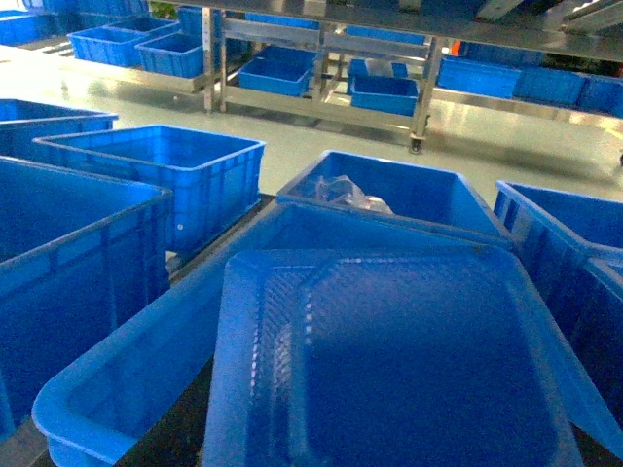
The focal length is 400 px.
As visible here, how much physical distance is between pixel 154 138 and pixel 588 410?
3.469 feet

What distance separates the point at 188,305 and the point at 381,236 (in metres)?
0.321

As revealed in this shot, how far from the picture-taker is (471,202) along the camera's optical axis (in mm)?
758

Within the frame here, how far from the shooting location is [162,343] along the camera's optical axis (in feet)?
0.944

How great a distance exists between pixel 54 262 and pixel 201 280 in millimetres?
142

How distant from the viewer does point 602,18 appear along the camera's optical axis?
2.072 ft

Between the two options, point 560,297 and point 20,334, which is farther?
point 560,297

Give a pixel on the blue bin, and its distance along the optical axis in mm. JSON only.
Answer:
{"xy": [128, 369], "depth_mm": 252}

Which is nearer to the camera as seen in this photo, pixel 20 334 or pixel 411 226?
pixel 20 334

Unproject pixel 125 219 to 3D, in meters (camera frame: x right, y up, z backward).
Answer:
(-0.224, 0.027, -0.452)

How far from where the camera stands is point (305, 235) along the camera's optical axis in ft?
1.930

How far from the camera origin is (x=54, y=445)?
8.02 inches

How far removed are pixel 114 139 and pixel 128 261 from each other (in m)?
0.547

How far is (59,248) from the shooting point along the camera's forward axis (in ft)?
1.183

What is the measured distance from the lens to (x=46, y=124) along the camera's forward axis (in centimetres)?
86.5

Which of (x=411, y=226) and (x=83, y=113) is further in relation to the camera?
(x=83, y=113)

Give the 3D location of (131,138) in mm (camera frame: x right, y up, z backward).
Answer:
(-453, 253, -947)

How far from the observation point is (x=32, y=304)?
34.1 centimetres
